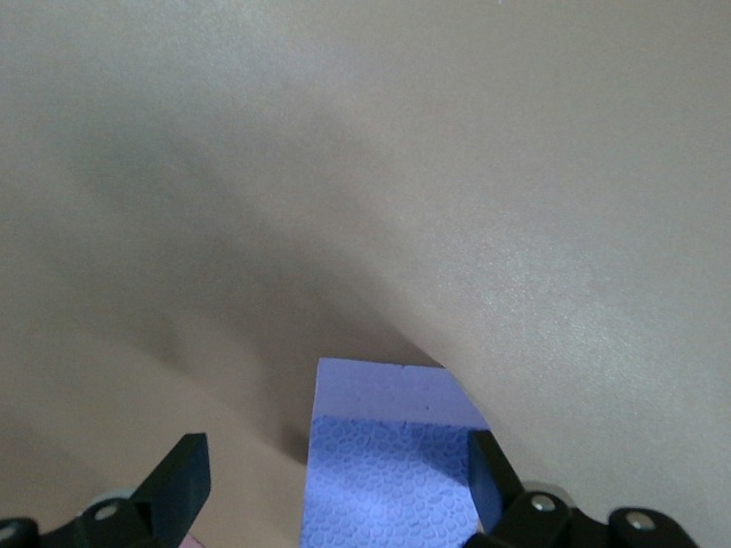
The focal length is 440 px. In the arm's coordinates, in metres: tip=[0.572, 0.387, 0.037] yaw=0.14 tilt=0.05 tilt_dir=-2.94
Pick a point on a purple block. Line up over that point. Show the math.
Purple block: at (394, 457)
Where the gripper would land: (338, 436)
Error right in the picture ≈ 0.020 m
Error up in the picture ≈ 0.002 m
Picture right, in the arm's axes = (cos(yaw), sin(yaw)) = (cos(0.14), sin(0.14)) = (0.990, 0.140)
Picture up, in the arm's axes = (-sin(yaw), cos(yaw)) = (-0.140, 0.990)
Move = error right * picture right + error up * picture up = 0.020 * (0.990, 0.140) + 0.002 * (-0.140, 0.990) = (0.020, 0.005) m
New position = tip + move = (0.572, 0.387) + (0.020, 0.005) = (0.592, 0.392) m
Distance to move = sqrt(0.020^2 + 0.005^2) = 0.021 m
Lined up before moving (within 0.02 m)? 0.021 >= 0.02, so no
